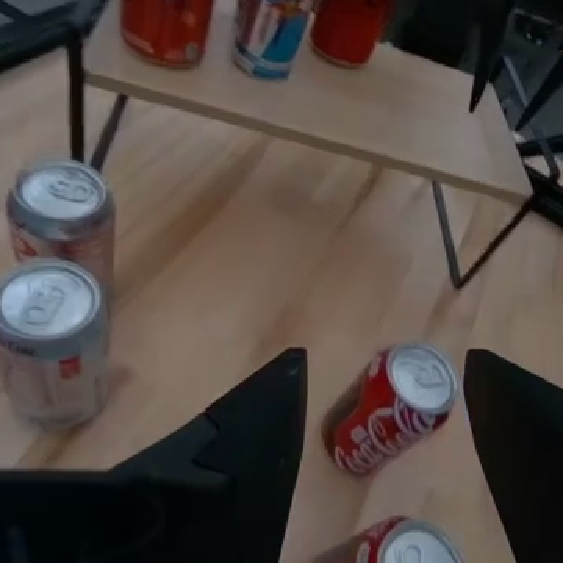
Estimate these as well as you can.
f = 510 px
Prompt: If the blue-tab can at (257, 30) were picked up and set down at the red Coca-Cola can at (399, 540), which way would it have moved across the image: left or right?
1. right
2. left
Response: 1

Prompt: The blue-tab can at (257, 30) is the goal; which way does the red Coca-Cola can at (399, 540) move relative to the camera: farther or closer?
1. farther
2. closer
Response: 1

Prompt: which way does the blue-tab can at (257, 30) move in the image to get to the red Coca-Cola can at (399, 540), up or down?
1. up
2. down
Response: 2

